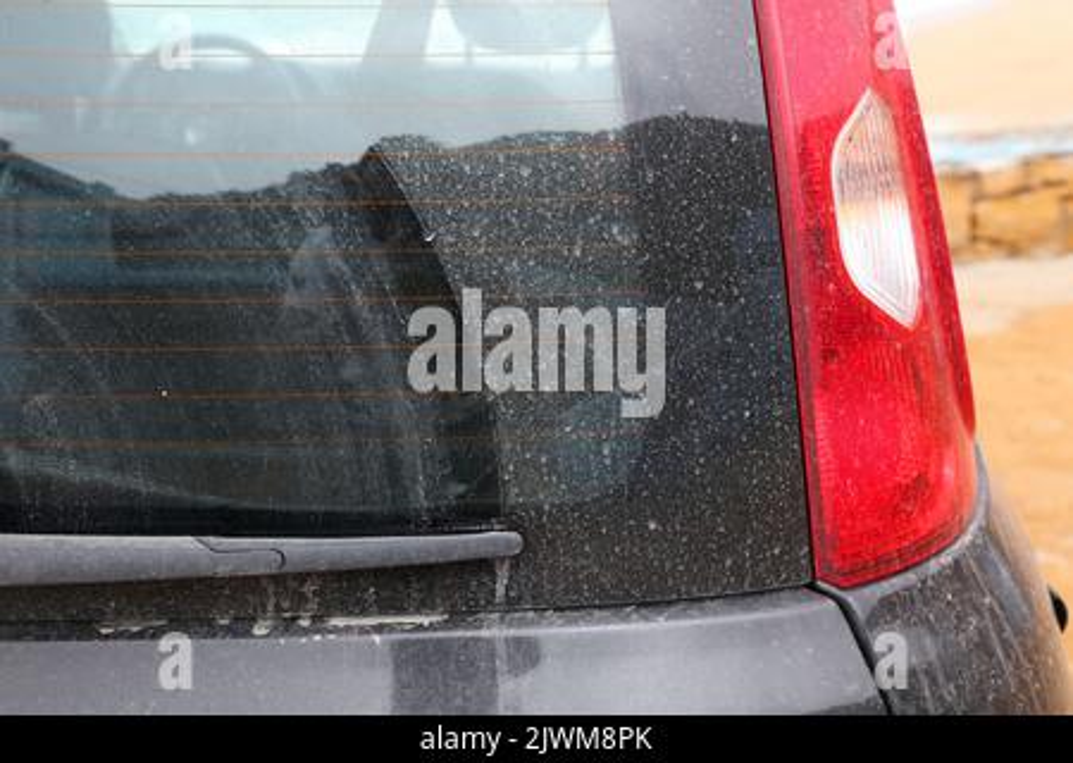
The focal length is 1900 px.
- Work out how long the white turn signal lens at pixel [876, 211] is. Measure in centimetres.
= 15
